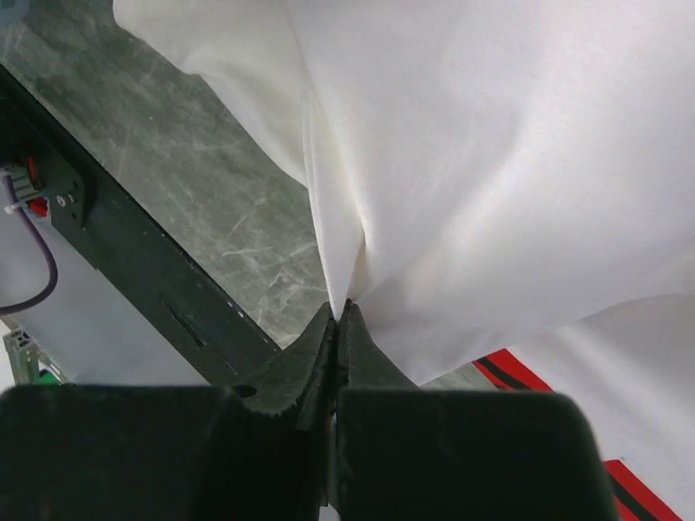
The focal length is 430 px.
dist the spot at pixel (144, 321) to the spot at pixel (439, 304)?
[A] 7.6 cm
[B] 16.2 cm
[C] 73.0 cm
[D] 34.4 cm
D
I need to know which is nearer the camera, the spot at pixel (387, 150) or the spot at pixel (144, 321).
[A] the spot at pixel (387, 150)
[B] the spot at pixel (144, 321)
A
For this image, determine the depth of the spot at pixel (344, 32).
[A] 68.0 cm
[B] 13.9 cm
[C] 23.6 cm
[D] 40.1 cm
B
